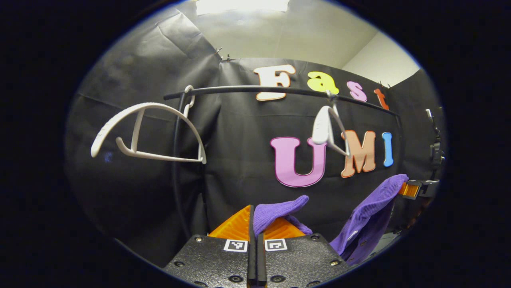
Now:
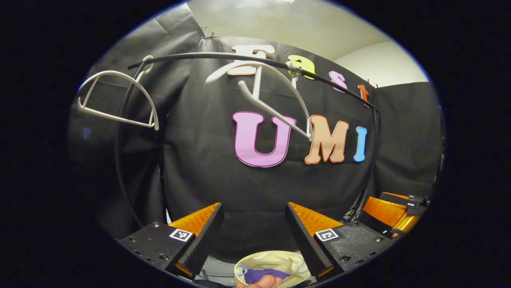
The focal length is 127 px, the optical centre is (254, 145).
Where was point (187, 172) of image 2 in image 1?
[232, 199]
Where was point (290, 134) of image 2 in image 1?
[325, 153]
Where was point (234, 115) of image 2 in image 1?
[272, 141]
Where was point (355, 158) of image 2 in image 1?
[385, 164]
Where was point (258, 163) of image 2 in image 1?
[299, 184]
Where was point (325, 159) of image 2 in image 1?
[358, 170]
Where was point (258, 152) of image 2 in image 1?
[297, 174]
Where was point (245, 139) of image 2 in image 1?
[285, 163]
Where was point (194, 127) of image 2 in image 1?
[235, 156]
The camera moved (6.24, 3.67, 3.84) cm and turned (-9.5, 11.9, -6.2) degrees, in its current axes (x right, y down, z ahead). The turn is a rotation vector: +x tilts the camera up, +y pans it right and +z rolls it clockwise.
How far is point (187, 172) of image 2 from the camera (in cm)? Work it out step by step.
Match in image 1: (232, 199)
Lens distortion: too large to triangulate
Estimated depth ≈ 51.2 cm
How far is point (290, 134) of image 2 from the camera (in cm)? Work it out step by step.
Match in image 1: (325, 153)
Lens distortion: too large to triangulate
Estimated depth ≈ 62.3 cm
